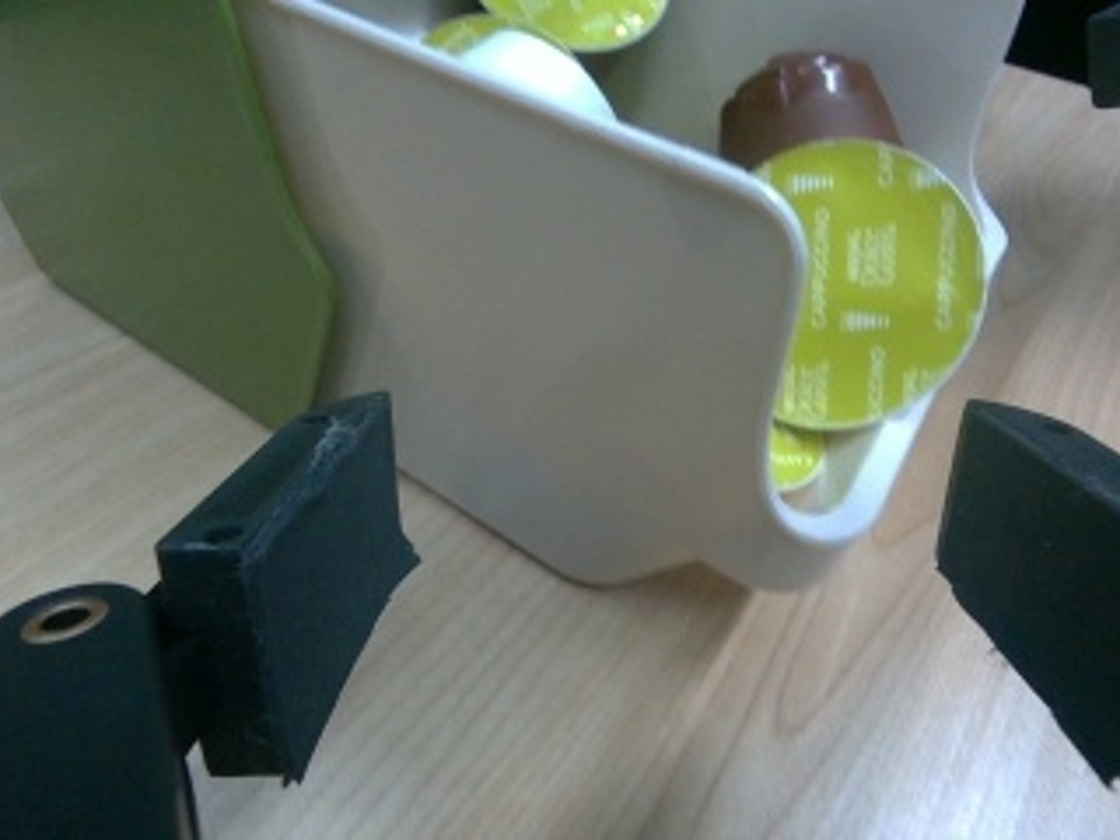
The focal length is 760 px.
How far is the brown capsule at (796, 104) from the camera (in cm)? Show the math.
Actual size ≈ 3.7 cm
Edges: (724, 117), (879, 91)
Apparent size = √((879 − 724)² + (117 − 91)²) = 157 px
Depth = focal length × actual size / apparent size = 760 × 3.7 / 157 = 17.9 cm
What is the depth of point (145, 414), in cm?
20.5
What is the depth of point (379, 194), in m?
0.127
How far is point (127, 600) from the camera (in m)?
0.069
